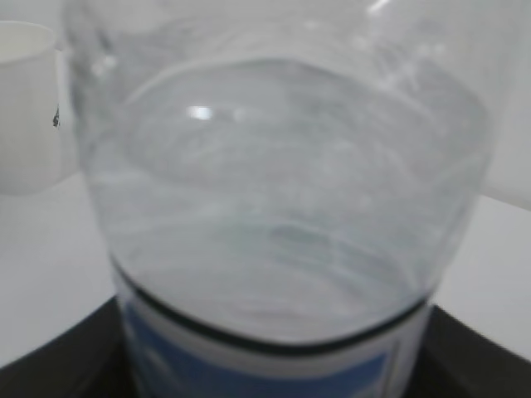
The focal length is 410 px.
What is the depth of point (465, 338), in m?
0.074
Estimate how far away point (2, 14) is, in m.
0.602
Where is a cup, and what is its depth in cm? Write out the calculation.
Location: (30, 140)
Endpoints: (30, 23), (30, 193)
Size in the image = 193 - 23 = 170 px
True size ≈ 13.3 cm
Depth = focal length · true size / size in the image = 410 · 13.3 / 170 = 32.1 cm
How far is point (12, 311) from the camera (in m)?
0.248
